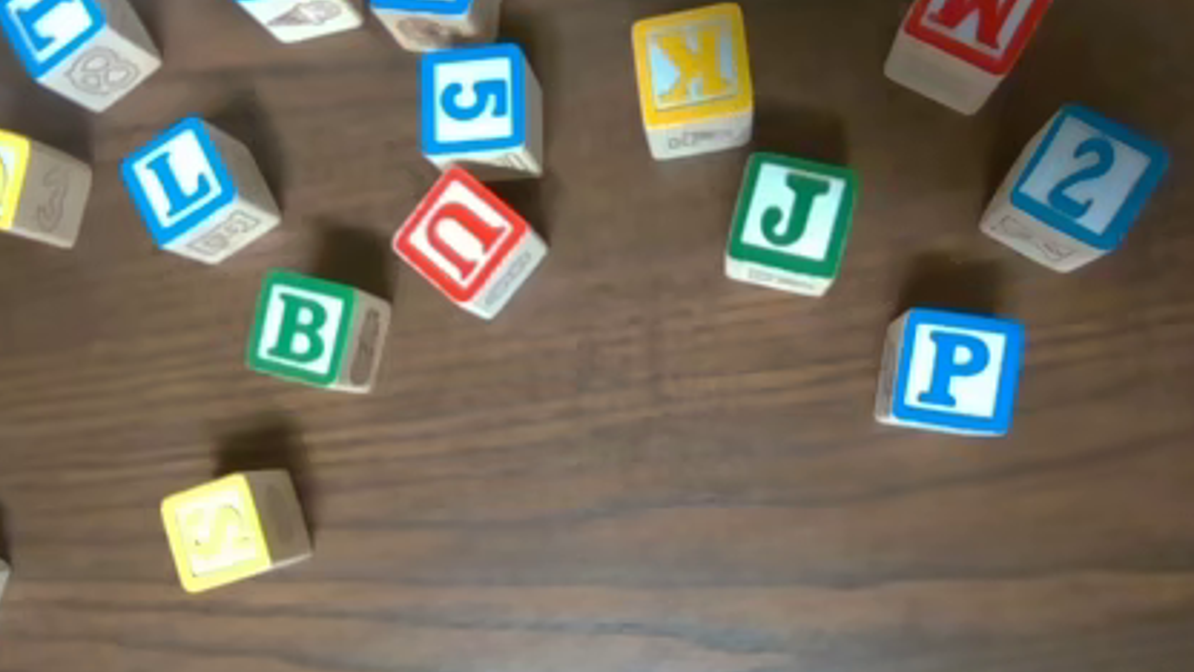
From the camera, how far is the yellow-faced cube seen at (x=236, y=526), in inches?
approx. 11.0 in

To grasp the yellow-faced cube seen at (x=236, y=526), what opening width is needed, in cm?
approx. 4.0 cm

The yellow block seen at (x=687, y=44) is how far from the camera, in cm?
approx. 25.3 cm

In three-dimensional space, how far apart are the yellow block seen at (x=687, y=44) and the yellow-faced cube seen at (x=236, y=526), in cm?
approx. 18.9 cm

